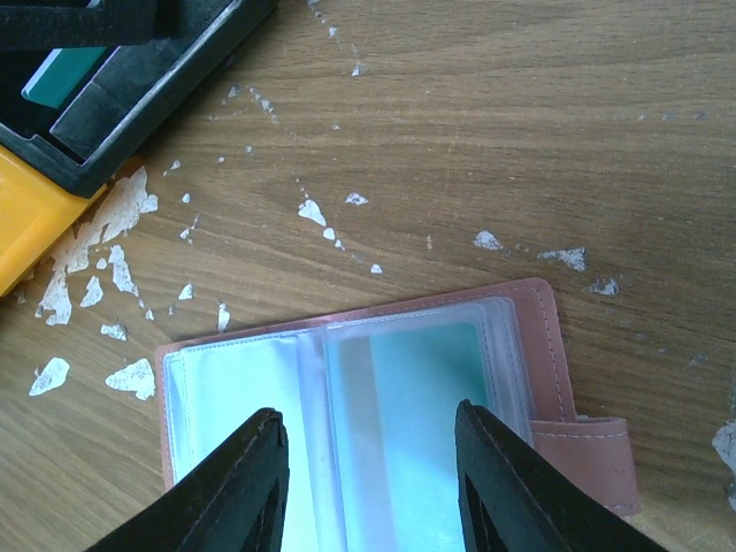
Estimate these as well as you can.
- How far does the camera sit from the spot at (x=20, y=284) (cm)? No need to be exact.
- Around 25 centimetres.
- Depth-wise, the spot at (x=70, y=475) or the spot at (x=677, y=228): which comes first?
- The spot at (x=677, y=228).
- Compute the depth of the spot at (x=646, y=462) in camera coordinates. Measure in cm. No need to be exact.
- Around 12 centimetres.
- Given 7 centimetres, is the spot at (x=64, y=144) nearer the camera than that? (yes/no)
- No.
